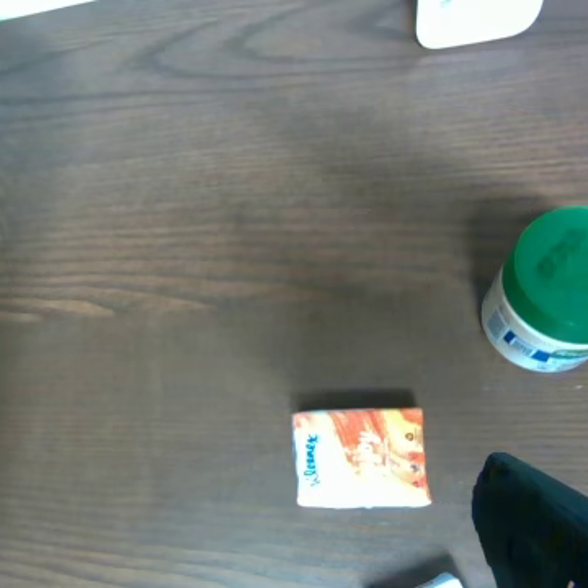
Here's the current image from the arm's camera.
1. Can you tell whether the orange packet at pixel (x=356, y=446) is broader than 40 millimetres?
yes
